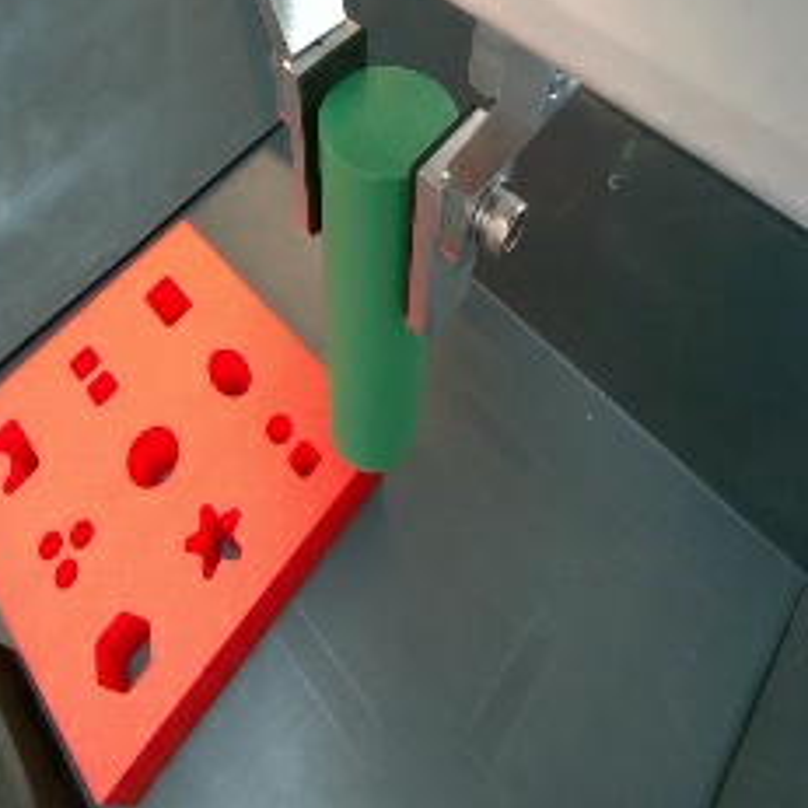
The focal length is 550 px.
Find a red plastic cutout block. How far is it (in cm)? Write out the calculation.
Pixel: (124, 494)
Endpoints: (17, 372), (258, 635)
Size in pixels = √((258 - 17)² + (635 - 372)²) = 357 px
Real size ≈ 23.1 cm
Distance from the camera = focal length × real size / size in pixels = 550 × 23.1 / 357 = 35.6 cm
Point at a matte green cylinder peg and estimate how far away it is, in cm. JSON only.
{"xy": [379, 267], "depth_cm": 13.4}
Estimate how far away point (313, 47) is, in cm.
12.9
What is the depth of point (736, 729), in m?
0.333
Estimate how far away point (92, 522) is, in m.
0.350
